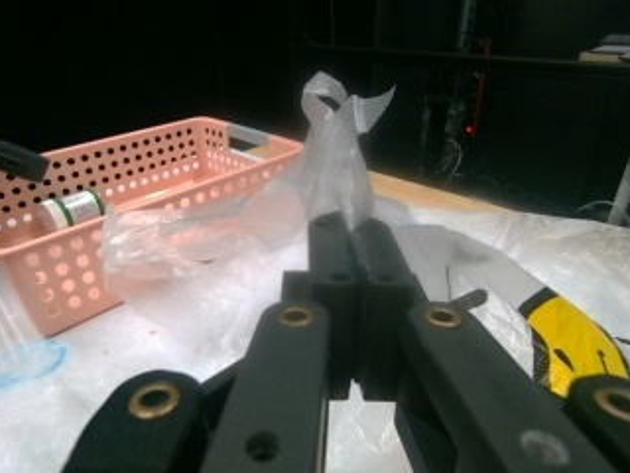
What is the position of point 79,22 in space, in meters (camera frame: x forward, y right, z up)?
(0.942, -0.525, 0.477)

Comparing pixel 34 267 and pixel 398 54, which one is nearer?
pixel 34 267

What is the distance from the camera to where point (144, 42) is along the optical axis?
1074 mm

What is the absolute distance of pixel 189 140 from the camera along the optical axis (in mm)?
575

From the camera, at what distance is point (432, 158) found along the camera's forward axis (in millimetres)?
1967

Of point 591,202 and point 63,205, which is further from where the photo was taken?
point 591,202

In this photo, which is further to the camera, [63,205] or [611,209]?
[611,209]

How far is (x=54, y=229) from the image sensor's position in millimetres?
446

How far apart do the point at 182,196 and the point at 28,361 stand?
164 millimetres

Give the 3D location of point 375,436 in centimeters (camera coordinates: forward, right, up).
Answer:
(23.0, 3.2, -10.8)

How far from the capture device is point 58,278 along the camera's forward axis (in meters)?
0.307

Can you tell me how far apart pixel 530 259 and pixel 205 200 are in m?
0.280

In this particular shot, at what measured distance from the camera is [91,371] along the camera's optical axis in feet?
0.954

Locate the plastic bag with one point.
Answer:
[337,138]

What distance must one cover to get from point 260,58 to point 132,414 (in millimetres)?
1471

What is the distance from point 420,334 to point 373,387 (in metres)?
0.021

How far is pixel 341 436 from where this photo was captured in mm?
231

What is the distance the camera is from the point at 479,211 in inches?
18.87
